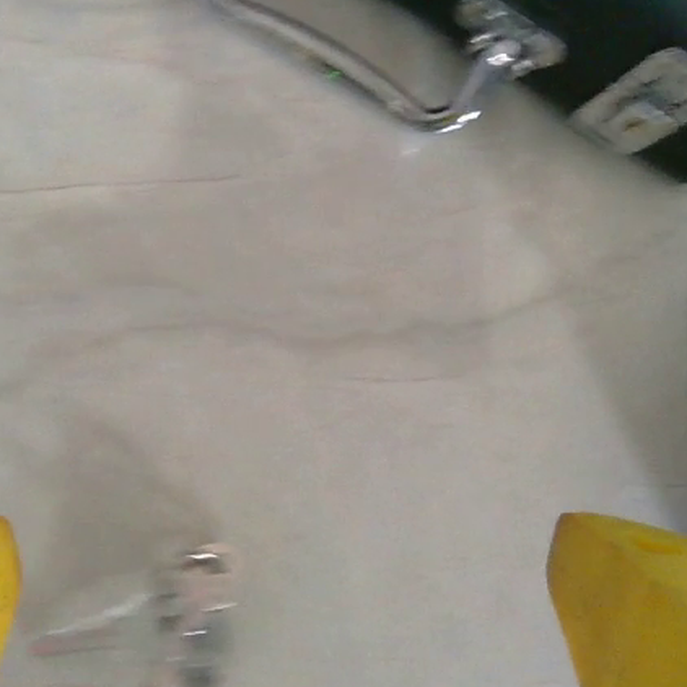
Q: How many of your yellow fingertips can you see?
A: Two
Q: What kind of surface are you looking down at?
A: A pale, marble-like surface with veins
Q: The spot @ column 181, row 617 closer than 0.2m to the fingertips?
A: Yes
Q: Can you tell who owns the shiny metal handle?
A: No, I can't tell from the photo
